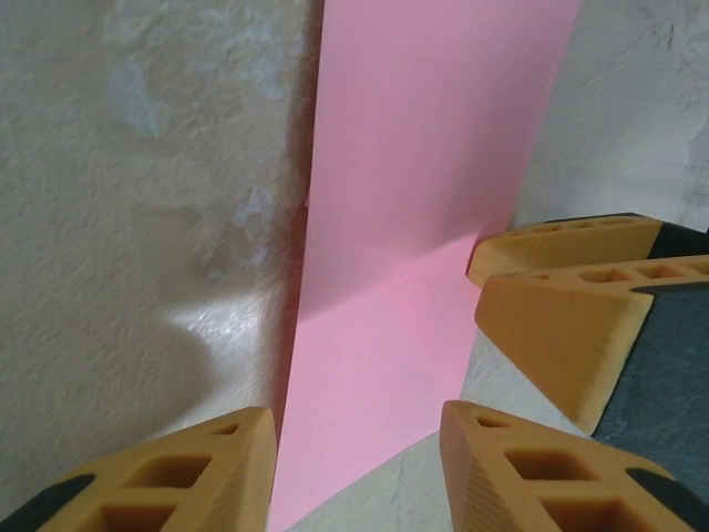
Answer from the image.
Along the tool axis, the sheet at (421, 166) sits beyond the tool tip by 5.1 centimeters.
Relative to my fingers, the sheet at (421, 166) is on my right.
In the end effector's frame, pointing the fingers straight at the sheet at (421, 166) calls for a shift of 1.9 centimeters right and 4.3 centimeters up.
